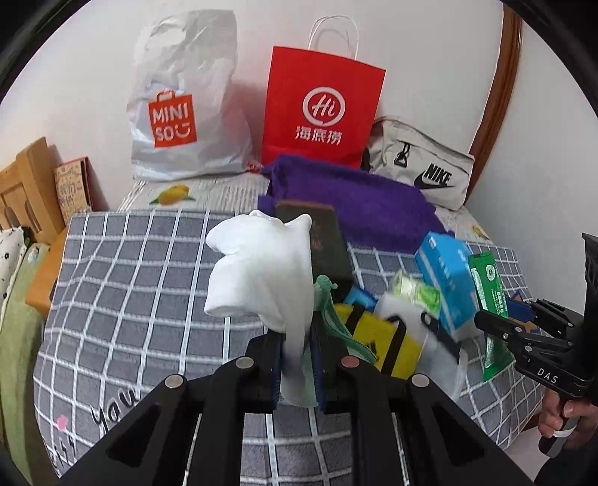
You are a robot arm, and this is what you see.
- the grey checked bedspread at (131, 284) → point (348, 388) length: 272 mm
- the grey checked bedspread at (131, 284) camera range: 228 mm
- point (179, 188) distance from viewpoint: 373 mm
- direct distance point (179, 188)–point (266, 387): 408 mm
